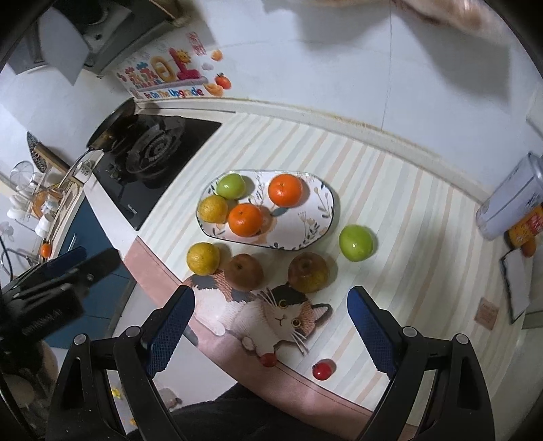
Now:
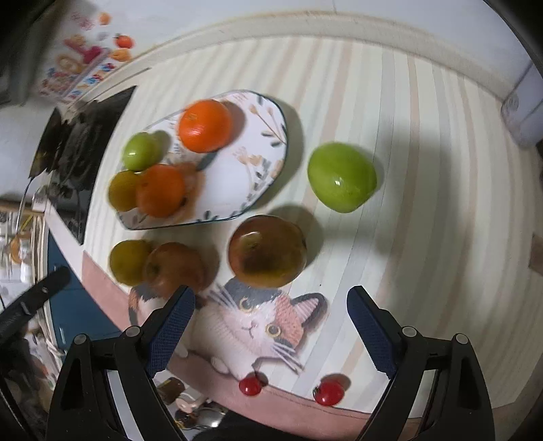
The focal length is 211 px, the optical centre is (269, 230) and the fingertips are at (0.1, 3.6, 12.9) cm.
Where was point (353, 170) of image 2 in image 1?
[363, 241]
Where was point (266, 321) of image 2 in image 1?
[293, 316]
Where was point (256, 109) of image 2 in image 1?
[318, 190]
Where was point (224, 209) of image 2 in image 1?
[287, 244]
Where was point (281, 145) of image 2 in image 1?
[328, 218]
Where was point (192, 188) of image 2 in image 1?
[265, 225]
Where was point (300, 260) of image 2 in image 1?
[325, 282]
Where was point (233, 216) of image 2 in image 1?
[294, 250]
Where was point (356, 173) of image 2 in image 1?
[364, 243]
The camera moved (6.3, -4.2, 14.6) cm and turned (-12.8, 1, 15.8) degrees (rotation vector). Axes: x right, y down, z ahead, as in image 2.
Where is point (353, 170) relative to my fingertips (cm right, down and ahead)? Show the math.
Match in image 1: (363, 241)
Lens distortion: small
Corrected for the turn = (363, 241) rotated by (12.8, -1, -15.8) degrees = (354, 168)
Parallax in y = 168 - 170 = -2 px, too small to triangulate
Depth ≈ 14.3 cm
Right of the camera ≈ 6.2 cm
Down from the camera ≈ -4.5 cm
From the fingertips = (right, down, depth) - fingertips = (6.2, -4.5, 14.3) - (0.1, 3.6, 12.9) = (6.1, -8.1, 1.4) cm
Between the fingers? no
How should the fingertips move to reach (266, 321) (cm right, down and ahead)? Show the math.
Match in image 1: (293, 316)
Lens distortion: small
Corrected for the turn = (293, 316) rotated by (12.8, -1, -15.8) degrees = (303, 257)
Parallax in y = 257 - 321 = -64 px
Pixels from centre = 257 - 230 = 27 px
Depth = (focal length · move down - pixels from centre · move ahead) / parallax = (211 · (-4.2) - 27 · 14.6) / (-64) = (-886.2 - 394.2) / (-64) = -1280.4 / (-64) = 20.0 cm
Right of the camera ≈ -0.3 cm
Down from the camera ≈ 9.2 cm
From the fingertips = (right, down, depth) - fingertips = (-0.3, 9.2, 20.0) - (0.1, 3.6, 12.9) = (-0.4, 5.6, 7.1) cm
Between the fingers? no
